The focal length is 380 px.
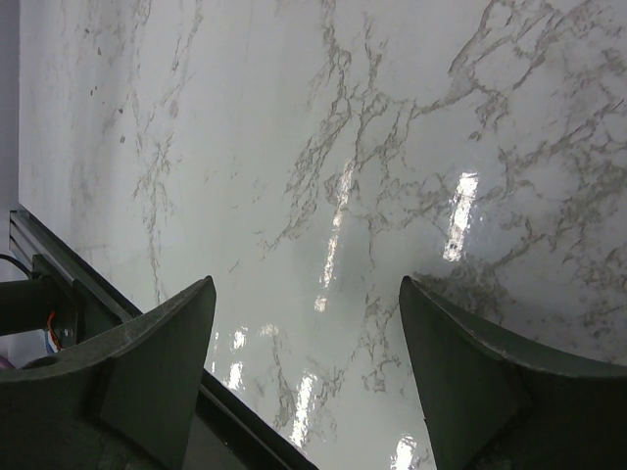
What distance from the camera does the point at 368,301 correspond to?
166 mm

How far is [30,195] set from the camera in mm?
575

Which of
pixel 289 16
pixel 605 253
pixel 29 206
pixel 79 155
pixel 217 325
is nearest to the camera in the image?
pixel 605 253

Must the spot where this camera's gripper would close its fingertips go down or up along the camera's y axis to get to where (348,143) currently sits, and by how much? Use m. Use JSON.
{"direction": "up", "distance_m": 0.062}

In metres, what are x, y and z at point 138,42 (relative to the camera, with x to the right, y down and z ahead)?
(-0.141, -0.157, 0.308)

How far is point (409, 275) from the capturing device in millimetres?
153

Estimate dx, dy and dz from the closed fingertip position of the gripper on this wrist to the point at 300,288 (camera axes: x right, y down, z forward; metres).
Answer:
(-0.004, 0.006, 0.046)

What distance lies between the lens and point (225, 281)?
239mm

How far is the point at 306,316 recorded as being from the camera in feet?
0.63

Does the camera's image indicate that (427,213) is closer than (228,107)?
Yes

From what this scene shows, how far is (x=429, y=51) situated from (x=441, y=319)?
0.10m

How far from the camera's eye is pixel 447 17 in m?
0.14

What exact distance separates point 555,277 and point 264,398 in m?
0.17

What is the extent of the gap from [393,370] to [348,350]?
0.02m

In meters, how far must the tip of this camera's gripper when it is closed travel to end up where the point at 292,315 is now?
0.06

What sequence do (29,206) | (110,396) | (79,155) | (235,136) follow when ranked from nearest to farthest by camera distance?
(110,396) < (235,136) < (79,155) < (29,206)

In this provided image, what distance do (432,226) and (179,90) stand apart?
0.21 m

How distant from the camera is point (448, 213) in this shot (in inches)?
5.55

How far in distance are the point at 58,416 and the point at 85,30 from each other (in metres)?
0.46

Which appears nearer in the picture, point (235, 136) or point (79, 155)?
point (235, 136)

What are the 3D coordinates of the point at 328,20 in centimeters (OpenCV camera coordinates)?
(0.8, -9.9, 17.5)

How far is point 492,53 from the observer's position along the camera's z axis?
0.13 metres

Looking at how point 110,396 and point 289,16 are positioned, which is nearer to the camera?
point 110,396

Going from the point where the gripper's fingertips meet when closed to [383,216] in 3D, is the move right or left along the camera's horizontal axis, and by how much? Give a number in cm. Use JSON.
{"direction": "right", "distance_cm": 3.2}

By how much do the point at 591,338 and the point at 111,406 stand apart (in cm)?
12.8

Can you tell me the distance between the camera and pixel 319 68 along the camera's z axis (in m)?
0.18

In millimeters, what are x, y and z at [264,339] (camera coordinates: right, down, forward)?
(-27, 58, 215)
